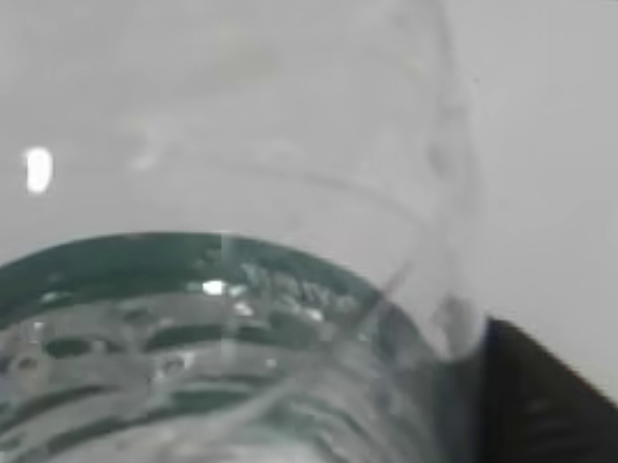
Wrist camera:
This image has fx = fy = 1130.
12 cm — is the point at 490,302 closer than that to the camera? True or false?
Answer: false
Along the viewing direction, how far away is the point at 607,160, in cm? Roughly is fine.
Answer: 28 cm
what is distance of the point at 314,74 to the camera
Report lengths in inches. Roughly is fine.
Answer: 12 in
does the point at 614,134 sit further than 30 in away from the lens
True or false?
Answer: false
